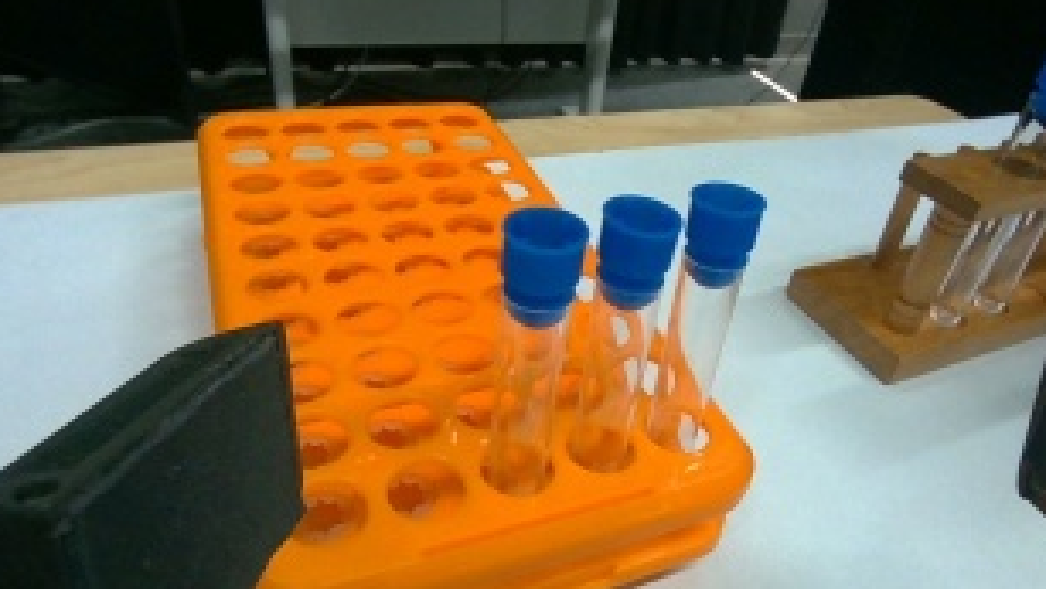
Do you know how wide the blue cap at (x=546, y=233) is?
0.014 meters
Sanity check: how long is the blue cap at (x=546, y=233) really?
0.022 meters
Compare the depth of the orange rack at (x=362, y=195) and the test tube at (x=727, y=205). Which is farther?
The orange rack
